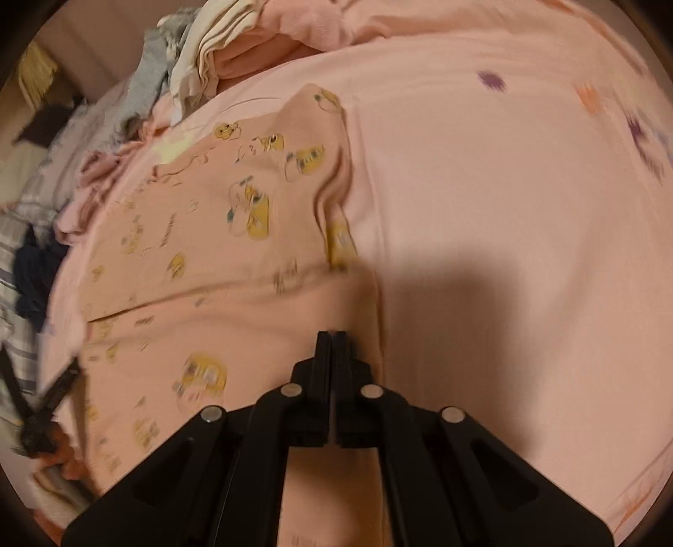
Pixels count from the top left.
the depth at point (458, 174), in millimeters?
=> That's 129 mm.
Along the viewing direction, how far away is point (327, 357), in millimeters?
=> I'd estimate 96 mm.
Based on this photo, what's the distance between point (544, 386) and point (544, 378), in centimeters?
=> Approximately 0.4 cm.
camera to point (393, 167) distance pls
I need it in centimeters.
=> Depth: 14.3 cm.
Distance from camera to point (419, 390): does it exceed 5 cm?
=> Yep.
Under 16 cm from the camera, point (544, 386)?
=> Yep.
